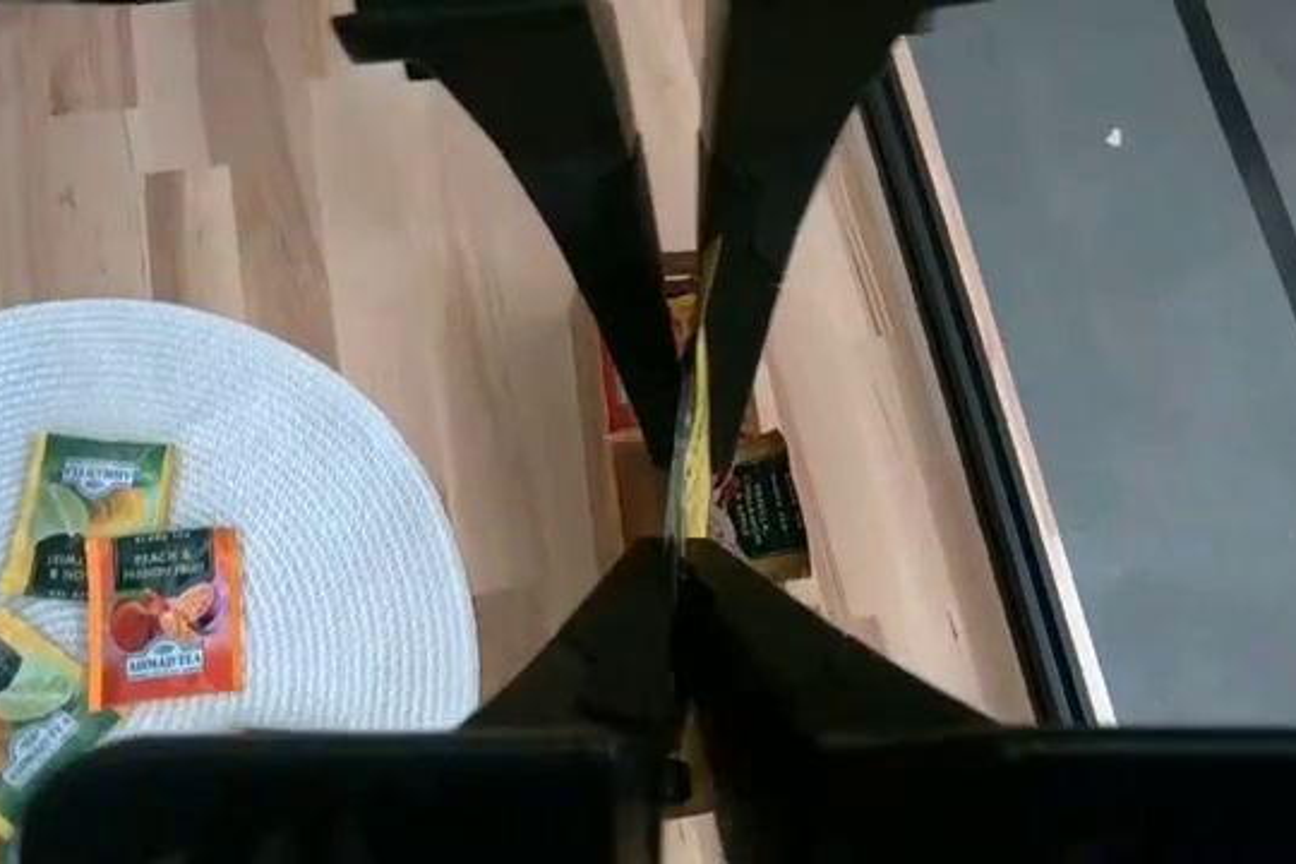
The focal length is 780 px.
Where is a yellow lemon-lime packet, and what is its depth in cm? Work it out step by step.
Pixel: (99, 481)
Opposite edges: (80, 598), (95, 440)
Span in pixels = √((95 - 80)² + (598 - 440)²) = 159 px
True span ≈ 7.4 cm
Distance from the camera = focal length · true span / span in pixels = 780 · 7.4 / 159 = 36.3 cm
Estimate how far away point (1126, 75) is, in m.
1.519
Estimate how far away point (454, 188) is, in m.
0.425
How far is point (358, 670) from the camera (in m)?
0.363
